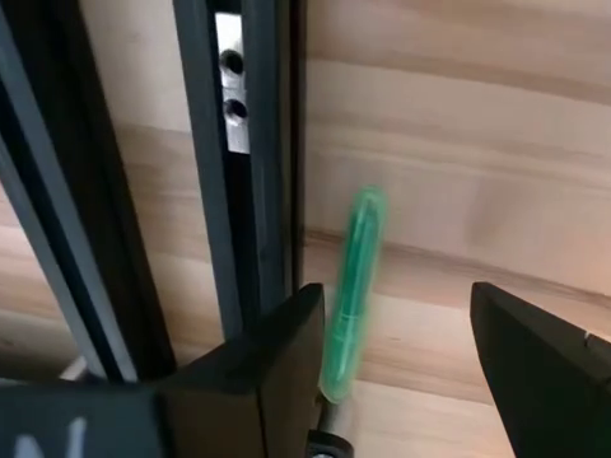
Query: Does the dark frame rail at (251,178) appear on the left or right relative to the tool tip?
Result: My answer: left.
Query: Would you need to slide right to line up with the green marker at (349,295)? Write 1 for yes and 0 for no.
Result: 0
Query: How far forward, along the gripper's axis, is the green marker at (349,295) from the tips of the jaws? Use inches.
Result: 0.5 inches in the pointing direction.
